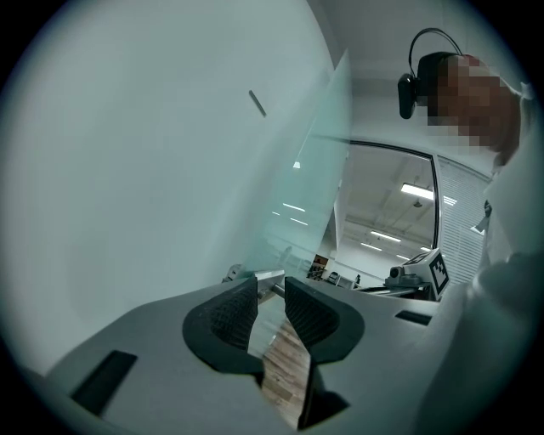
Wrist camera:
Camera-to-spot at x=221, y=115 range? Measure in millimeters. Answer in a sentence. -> The range from the camera to the spot at x=221, y=115 is 207 millimeters.
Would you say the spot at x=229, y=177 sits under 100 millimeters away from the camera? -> Nope.
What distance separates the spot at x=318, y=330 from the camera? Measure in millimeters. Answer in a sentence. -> The distance from the camera to the spot at x=318, y=330 comes out to 59 millimeters.
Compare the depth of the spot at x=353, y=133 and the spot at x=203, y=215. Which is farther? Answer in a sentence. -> Of the spot at x=353, y=133 and the spot at x=203, y=215, the one farther from the camera is the spot at x=353, y=133.
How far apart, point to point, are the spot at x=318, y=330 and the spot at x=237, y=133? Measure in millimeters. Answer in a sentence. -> The vector from the spot at x=318, y=330 to the spot at x=237, y=133 has a length of 336 millimeters.
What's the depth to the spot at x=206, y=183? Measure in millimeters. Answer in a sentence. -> Relative to the camera, the spot at x=206, y=183 sits at a depth of 237 millimeters.
